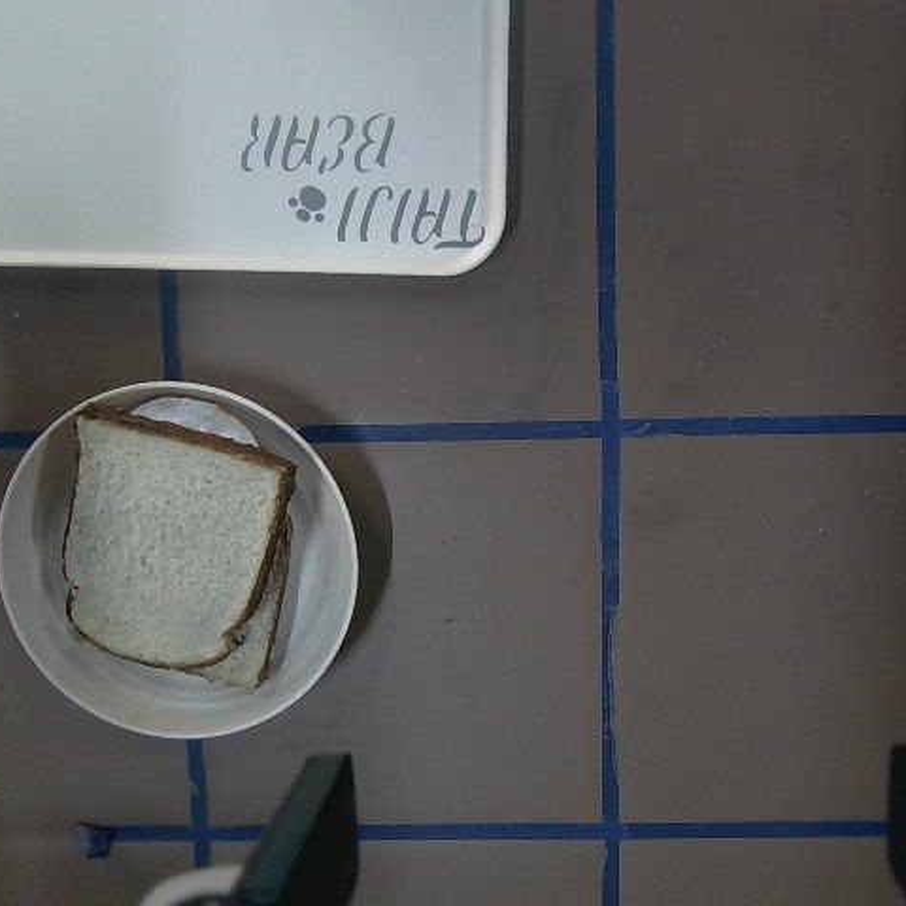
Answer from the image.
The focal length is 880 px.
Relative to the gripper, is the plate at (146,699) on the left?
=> yes
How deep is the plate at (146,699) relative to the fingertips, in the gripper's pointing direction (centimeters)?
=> roughly 32.9 centimetres
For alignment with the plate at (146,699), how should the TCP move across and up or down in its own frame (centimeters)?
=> 24.5 centimetres to the left, 12.0 centimetres down
